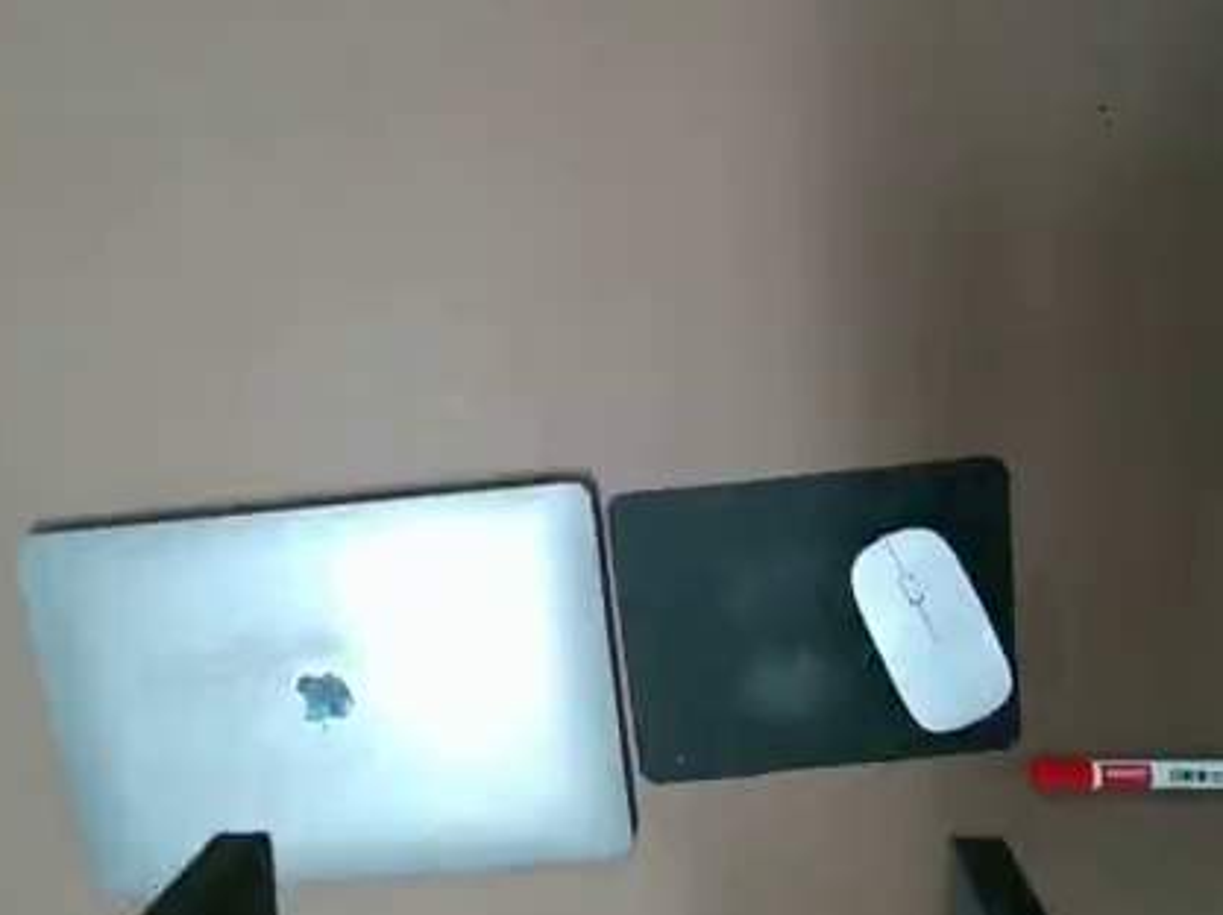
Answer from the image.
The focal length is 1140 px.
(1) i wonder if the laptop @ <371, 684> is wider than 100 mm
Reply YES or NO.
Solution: YES
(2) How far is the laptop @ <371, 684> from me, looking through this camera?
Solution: 606 mm
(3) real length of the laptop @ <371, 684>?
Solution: 306 mm
